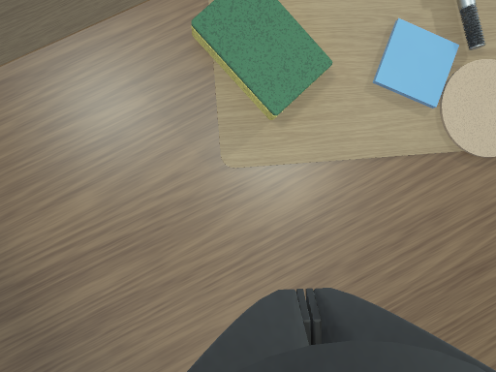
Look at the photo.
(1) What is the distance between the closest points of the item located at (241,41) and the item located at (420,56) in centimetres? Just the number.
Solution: 5.0
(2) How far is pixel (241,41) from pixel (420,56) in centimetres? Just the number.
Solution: 17.8
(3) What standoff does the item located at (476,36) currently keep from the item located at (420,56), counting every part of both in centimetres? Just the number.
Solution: 0.7
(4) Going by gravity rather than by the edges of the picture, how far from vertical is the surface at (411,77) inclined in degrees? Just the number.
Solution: 90
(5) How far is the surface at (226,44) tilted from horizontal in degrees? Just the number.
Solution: 0
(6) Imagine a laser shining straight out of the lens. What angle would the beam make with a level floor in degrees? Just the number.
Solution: 84
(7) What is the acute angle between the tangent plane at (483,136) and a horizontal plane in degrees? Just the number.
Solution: 0
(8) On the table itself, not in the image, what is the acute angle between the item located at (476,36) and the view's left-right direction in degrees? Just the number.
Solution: 76
